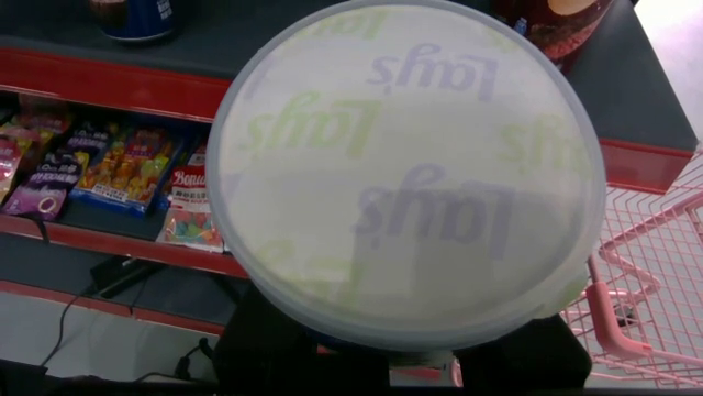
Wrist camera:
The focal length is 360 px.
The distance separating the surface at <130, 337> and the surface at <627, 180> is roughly 123.5cm.
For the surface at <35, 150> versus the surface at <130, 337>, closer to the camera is the surface at <35, 150>.
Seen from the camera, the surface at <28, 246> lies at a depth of 104.8cm.
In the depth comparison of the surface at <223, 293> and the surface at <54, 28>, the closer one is the surface at <54, 28>.
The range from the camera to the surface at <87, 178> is 70.6cm.
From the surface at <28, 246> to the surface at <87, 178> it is 56.9cm.
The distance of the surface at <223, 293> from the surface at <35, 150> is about 54.1cm.
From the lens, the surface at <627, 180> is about 30.1cm away.
